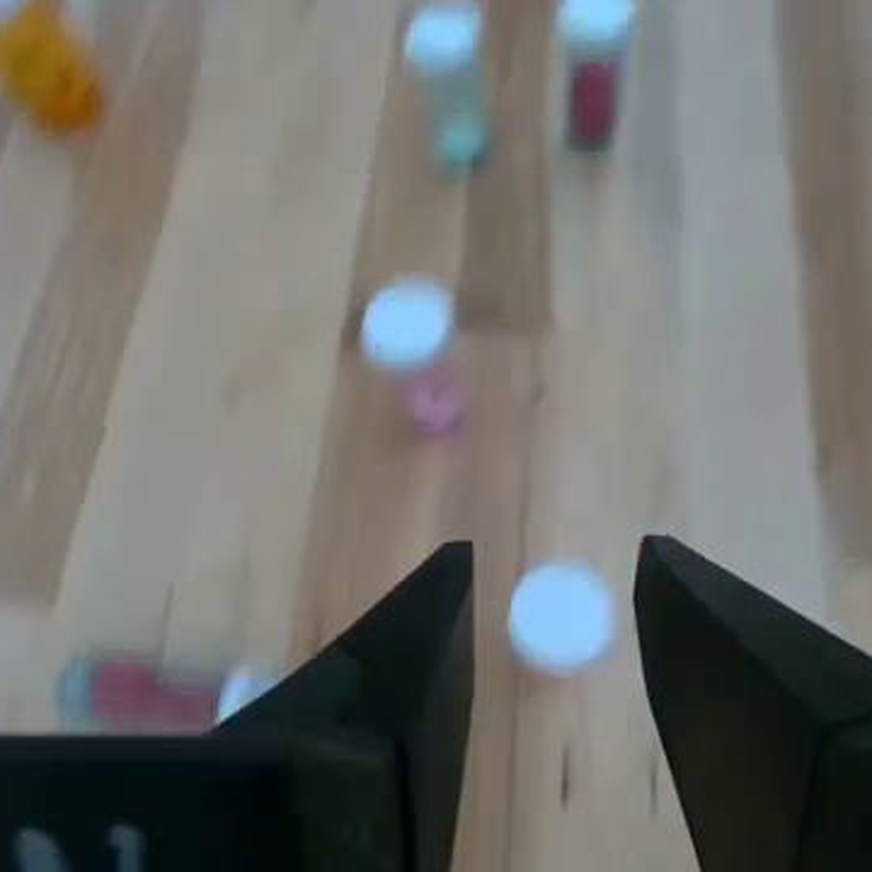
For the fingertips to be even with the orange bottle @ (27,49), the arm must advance 27 cm.
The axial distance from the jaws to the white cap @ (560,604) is 8 cm.
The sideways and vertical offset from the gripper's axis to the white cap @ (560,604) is 1 cm right and 5 cm down.
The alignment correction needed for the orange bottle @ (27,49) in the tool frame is 20 cm left and 9 cm up.
